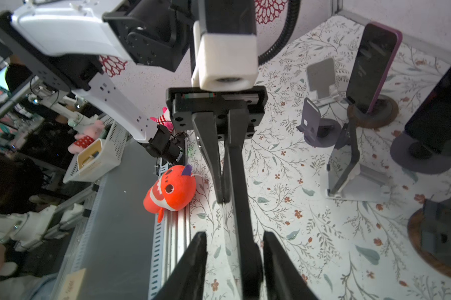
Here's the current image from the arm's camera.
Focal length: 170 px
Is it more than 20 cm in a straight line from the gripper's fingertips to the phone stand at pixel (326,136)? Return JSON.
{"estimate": true}
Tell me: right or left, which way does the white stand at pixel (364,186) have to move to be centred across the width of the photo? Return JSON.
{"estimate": "left"}
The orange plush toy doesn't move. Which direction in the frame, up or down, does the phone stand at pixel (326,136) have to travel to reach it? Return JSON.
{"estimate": "down"}
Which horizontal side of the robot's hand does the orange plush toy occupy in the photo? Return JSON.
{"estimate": "left"}
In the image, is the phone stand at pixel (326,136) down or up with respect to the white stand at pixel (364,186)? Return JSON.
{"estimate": "up"}
